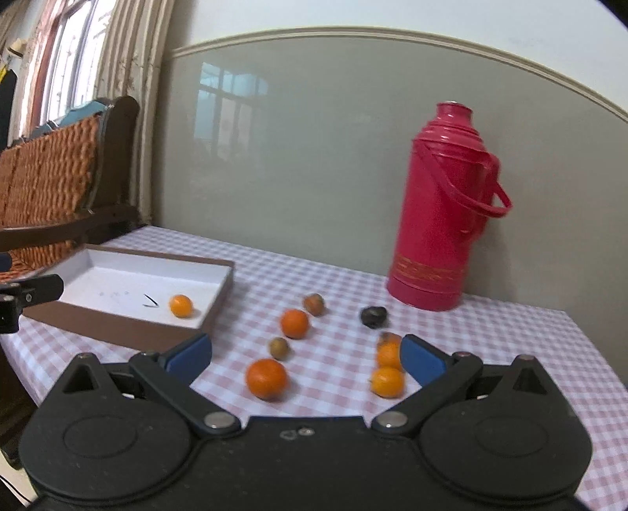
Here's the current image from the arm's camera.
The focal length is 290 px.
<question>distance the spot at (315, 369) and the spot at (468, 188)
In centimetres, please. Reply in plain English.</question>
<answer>The actual distance between the spot at (315, 369) and the spot at (468, 188) is close to 36.0 centimetres.</answer>
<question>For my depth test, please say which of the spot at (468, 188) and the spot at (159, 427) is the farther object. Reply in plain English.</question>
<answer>Seen from the camera, of the spot at (468, 188) and the spot at (159, 427) the further one is the spot at (468, 188).</answer>
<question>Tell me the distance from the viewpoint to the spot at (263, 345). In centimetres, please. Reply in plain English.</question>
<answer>Relative to the camera, the spot at (263, 345) sits at a depth of 35.1 centimetres.</answer>
